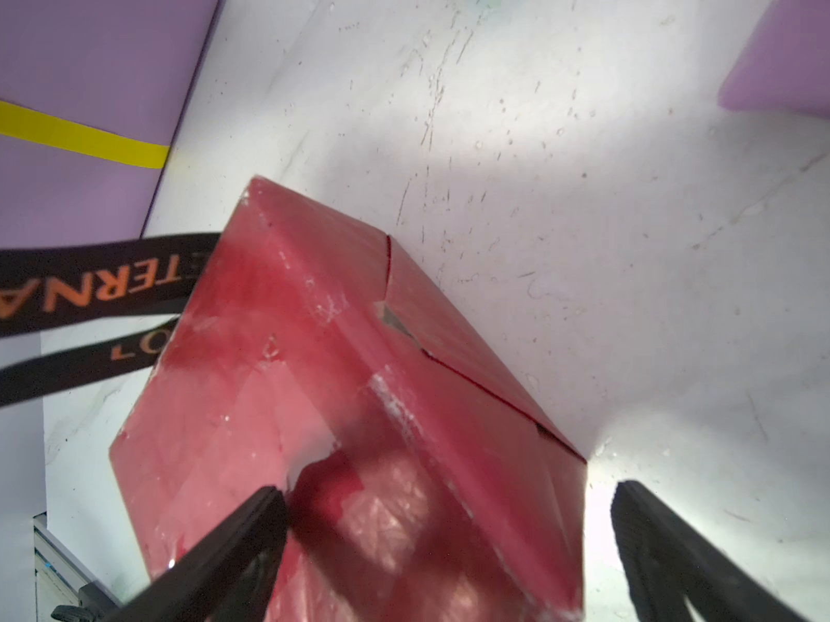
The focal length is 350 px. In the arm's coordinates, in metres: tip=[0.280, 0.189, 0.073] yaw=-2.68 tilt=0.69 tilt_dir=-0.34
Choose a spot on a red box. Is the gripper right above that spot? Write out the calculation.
Red box: at (328, 387)
Going straight down, the gripper lands at: (447, 502)
Gap right in the picture ~ -0.026 m
Gap up in the picture ~ 0.030 m
Picture right, in the arm's axes = (cos(yaw), sin(yaw)) = (cos(-2.68), sin(-2.68)) = (-0.895, -0.445)
Picture up, in the arm's axes = (-sin(yaw), cos(yaw)) = (0.445, -0.895)
Move = gap right * picture right + gap up * picture up = -0.026 * (-0.895, -0.445) + 0.030 * (0.445, -0.895) = (0.037, -0.015) m
Target = tip + move = (0.280, 0.189) + (0.037, -0.015) = (0.317, 0.174) m
Distance to move = sqrt(0.037**2 + (-0.015)**2) = 0.040 m
Lined up (within 0.02 m)? 0.040 >= 0.02, so no
